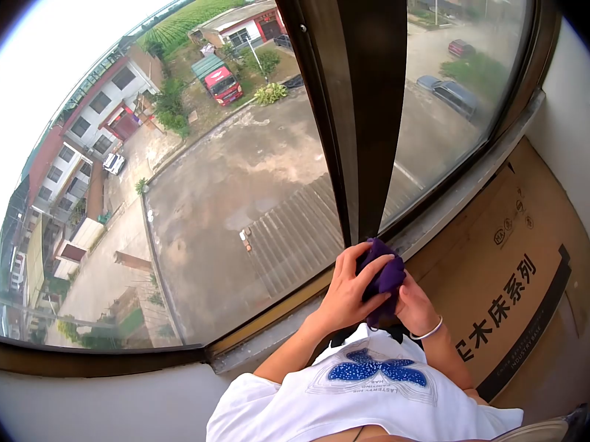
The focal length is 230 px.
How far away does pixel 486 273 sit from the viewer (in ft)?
3.770

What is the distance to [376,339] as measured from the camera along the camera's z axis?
415mm

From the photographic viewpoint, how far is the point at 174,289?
626.4cm

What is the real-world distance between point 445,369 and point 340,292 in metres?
0.255

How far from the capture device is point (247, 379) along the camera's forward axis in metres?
0.325

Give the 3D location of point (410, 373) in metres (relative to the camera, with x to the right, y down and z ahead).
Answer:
(0.168, 0.215, 0.241)

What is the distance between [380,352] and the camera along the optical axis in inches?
14.79

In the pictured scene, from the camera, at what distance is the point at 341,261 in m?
0.354

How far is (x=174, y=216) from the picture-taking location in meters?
7.039

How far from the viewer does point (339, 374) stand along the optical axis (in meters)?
0.265

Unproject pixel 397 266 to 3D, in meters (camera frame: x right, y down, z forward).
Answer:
(0.157, 0.068, 0.317)

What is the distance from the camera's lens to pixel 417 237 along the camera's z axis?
76.4cm

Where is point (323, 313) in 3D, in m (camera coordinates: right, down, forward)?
(0.045, 0.147, 0.340)
